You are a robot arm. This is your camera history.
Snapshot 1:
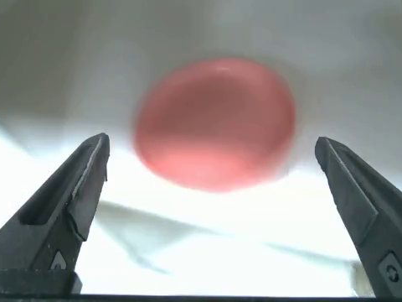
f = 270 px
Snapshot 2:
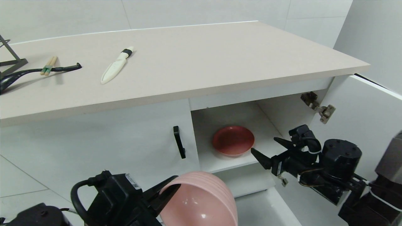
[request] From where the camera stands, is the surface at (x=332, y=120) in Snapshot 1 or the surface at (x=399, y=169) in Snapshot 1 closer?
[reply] surface at (x=399, y=169) in Snapshot 1
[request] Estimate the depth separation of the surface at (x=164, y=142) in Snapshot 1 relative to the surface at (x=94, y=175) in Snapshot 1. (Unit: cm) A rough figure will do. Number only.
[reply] 20
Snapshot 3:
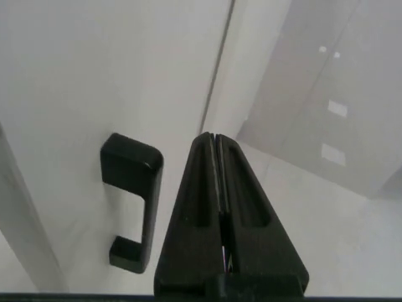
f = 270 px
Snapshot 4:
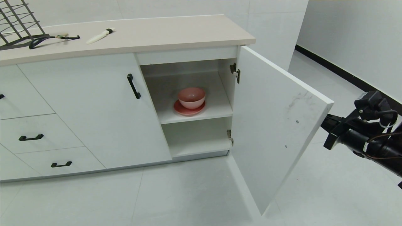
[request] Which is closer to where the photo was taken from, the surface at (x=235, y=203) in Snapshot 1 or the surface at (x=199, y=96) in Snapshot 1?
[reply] surface at (x=235, y=203) in Snapshot 1
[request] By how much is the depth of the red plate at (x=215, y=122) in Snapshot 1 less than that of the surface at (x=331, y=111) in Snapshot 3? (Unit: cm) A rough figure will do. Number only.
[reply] 71
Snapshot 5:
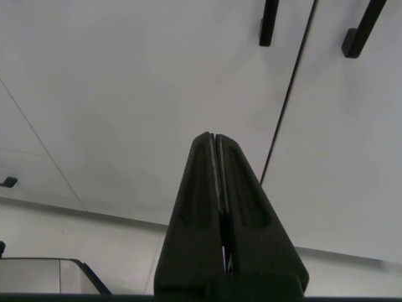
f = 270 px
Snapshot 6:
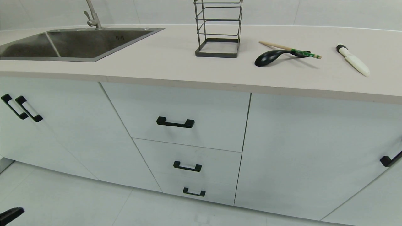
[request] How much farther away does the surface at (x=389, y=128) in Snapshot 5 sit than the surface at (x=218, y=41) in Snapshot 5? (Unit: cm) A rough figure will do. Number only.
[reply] 7
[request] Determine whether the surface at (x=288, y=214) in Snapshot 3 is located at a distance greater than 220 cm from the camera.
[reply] no
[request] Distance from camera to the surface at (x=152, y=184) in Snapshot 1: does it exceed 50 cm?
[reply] no
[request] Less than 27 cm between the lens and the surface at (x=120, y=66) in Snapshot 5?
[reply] no
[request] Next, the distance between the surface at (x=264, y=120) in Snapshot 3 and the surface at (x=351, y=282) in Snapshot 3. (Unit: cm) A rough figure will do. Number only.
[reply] 64
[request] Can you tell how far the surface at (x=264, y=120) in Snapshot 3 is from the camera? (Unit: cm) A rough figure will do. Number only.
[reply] 116
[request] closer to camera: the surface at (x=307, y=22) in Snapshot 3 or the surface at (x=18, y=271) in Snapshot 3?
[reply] surface at (x=18, y=271) in Snapshot 3
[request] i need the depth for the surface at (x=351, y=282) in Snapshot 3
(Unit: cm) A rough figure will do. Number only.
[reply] 87
